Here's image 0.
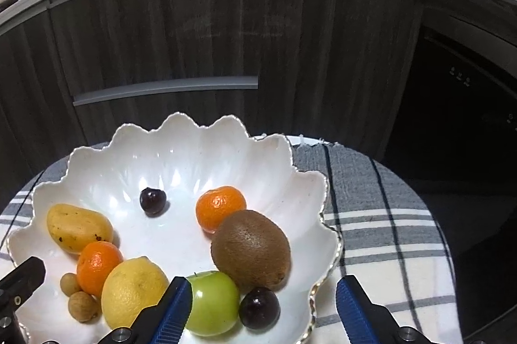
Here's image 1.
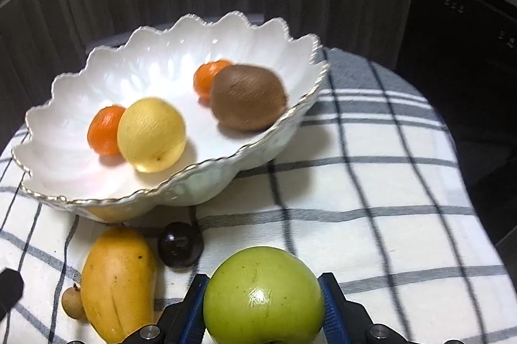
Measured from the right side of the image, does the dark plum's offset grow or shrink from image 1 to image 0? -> Shrink.
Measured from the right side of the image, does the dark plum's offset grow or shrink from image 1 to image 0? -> Shrink.
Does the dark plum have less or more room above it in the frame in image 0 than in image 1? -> More.
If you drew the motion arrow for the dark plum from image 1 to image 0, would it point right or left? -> Right.
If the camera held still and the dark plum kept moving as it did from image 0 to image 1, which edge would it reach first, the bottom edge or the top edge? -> The top edge.
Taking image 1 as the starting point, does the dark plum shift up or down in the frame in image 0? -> Down.
